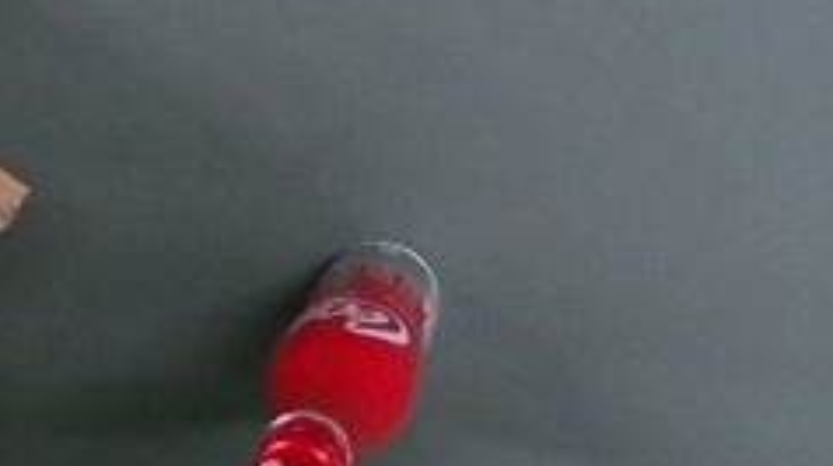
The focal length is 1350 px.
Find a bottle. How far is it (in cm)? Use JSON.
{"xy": [348, 359], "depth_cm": 46.9}
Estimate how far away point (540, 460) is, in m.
0.615
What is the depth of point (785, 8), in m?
0.556
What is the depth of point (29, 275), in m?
0.606
